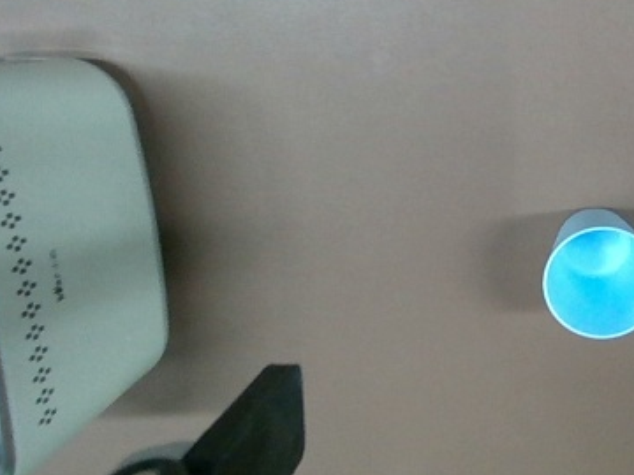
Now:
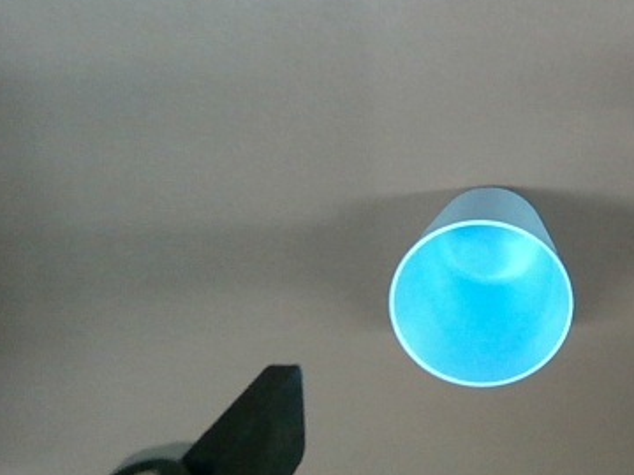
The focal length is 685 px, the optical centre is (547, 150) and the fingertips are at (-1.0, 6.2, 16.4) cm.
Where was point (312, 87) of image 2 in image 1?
[474, 139]
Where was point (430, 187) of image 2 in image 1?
[553, 209]
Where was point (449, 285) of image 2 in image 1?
[571, 279]
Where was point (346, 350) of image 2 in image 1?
[492, 329]
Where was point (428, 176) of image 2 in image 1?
[552, 201]
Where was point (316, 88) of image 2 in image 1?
[477, 141]
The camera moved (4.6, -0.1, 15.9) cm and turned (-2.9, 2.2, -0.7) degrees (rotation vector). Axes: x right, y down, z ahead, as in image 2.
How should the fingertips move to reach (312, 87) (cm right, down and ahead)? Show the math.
In image 1: (474, 139)
Lens distortion: small
Corrected for the turn = (474, 139) rotated by (2.9, -2.2, 0.7) degrees = (447, 103)
Parallax in x = 447 - 312 = 135 px
Pixels from centre = 447 - 547 = -100 px
Depth = (focal length * move right - pixels from centre * move ahead) / parallax = (685 * 4.6 - (-100) * 15.9) / 135 = (3151 - (-1590)) / 135 = 4741 / 135 = 35.1 cm
Right of the camera = (x - centre x) * depth / focal length = (312 - 547) * 35.1 / 685 = -12.0 cm
Down from the camera = (y - centre y) * depth / focal length = (87 - 150) * 35.1 / 685 = -3.2 cm
Offset = (right, down, depth) - fingertips = (-12.0, -3.2, 35.1) - (-1.0, 6.2, 16.4) = (-11.0, -9.4, 18.7) cm
Between the fingers? no
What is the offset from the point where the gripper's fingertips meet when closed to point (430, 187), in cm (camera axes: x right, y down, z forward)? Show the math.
In image 1: (553, 209)
Lens distortion: small
Corrected for the turn = (553, 209) rotated by (2.9, -2.2, 0.7) degrees = (526, 174)
Parallax in x = 526 - 430 = 96 px
Pixels from centre = 526 - 547 = -21 px
Depth = (focal length * move right - pixels from centre * move ahead) / parallax = (685 * 4.6 - (-21) * 15.9) / 96 = (3151 - (-333.9)) / 96 = 3484.9 / 96 = 36.3 cm
Right of the camera = (x - centre x) * depth / focal length = (430 - 547) * 36.3 / 685 = -6.2 cm
Down from the camera = (y - centre y) * depth / focal length = (187 - 150) * 36.3 / 685 = 2.0 cm
Offset = (right, down, depth) - fingertips = (-6.2, 2.0, 36.3) - (-1.0, 6.2, 16.4) = (-5.2, -4.2, 19.9) cm
Between the fingers? no
